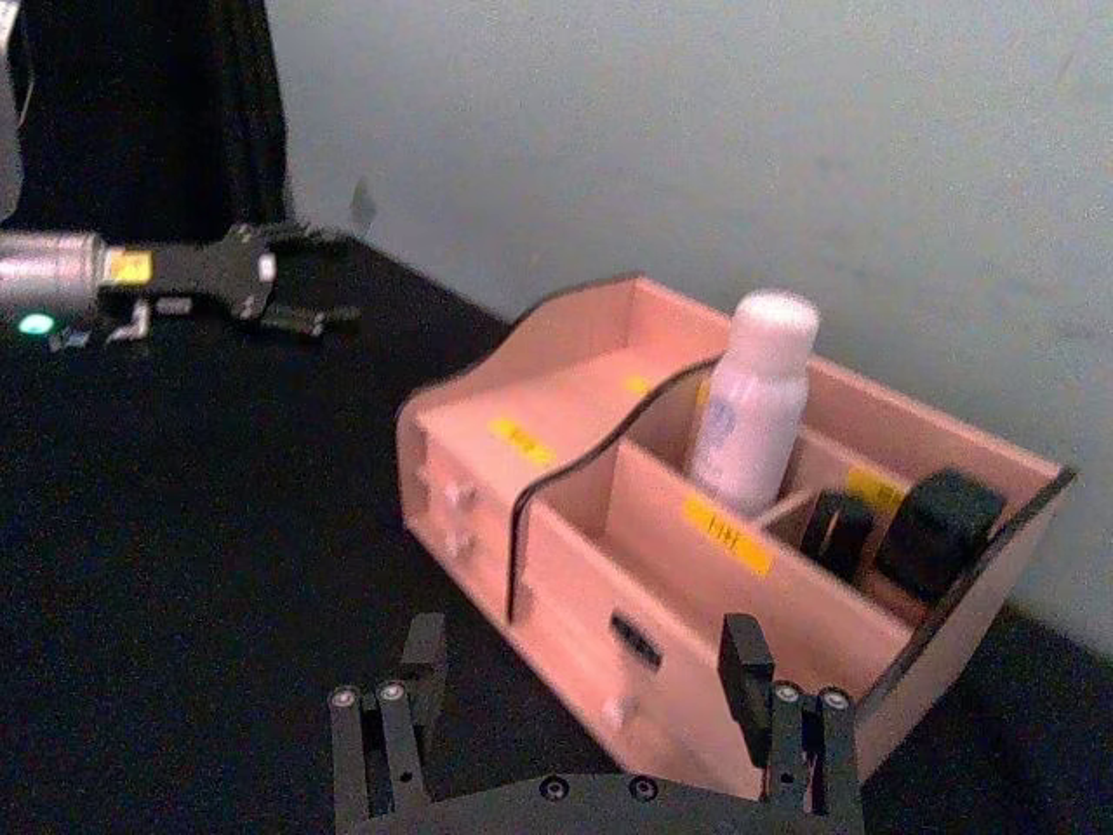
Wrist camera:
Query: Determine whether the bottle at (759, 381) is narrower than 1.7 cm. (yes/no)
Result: no
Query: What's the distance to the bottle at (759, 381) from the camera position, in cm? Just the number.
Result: 29.5
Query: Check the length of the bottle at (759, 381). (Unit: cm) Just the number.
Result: 10.1
